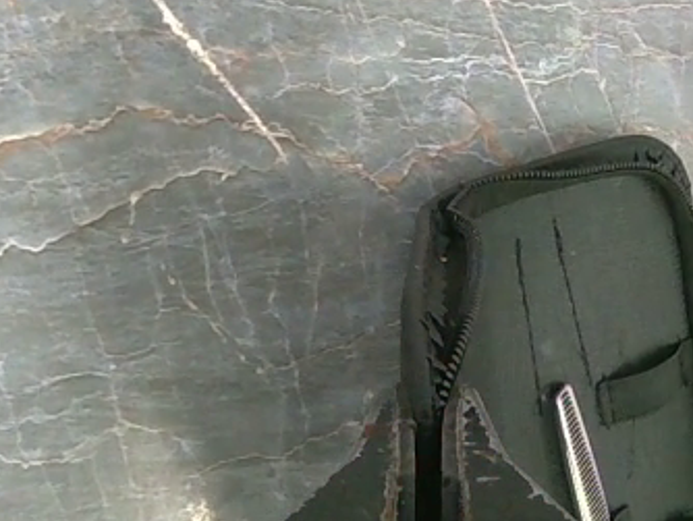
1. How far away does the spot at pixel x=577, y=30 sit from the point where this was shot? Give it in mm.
251 millimeters
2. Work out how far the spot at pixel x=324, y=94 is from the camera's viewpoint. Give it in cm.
22.0 centimeters
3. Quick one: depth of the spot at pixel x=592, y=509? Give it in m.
0.251 meters
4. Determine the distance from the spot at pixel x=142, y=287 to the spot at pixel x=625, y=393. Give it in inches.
6.0 inches
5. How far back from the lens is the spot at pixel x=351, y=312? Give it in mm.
226 millimeters
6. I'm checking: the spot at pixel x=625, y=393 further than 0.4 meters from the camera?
no
